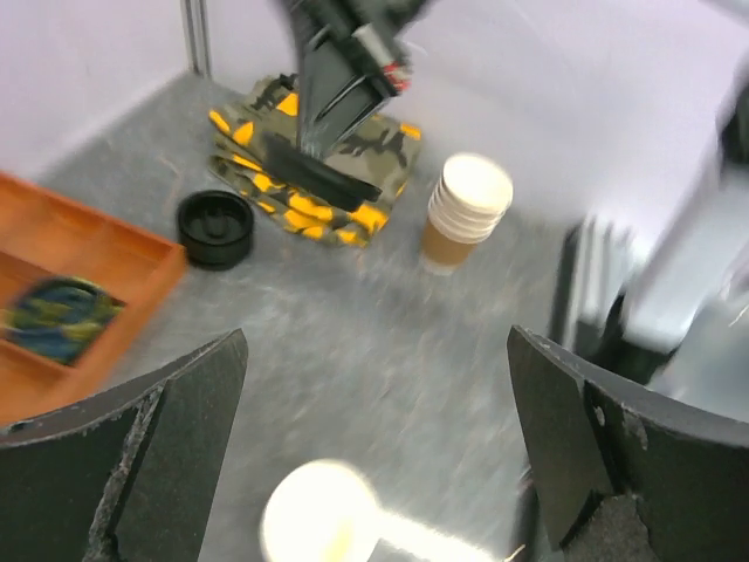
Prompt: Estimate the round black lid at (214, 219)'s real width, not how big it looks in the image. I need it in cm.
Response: The width of the round black lid at (214, 219) is 8.3 centimeters.

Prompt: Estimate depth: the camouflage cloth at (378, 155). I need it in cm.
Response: The scene depth at the camouflage cloth at (378, 155) is 69.6 centimeters.

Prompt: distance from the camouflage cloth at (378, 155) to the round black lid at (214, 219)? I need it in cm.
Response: Taking depth into account, the camouflage cloth at (378, 155) and the round black lid at (214, 219) are 26.8 centimeters apart.

